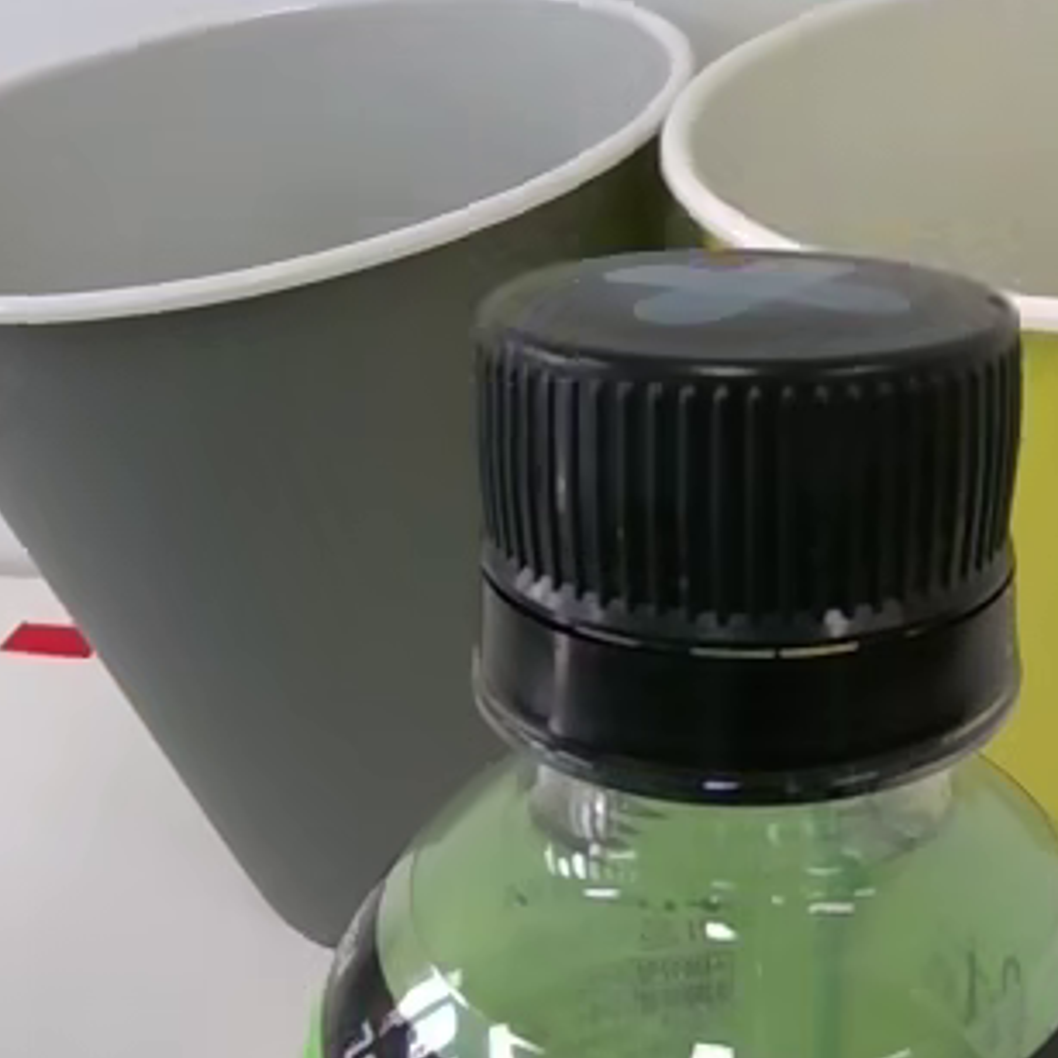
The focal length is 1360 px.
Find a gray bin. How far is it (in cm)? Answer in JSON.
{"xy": [242, 432], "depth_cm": 27.0}
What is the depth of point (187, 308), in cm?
24.7
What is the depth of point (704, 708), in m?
0.080
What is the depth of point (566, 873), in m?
0.089
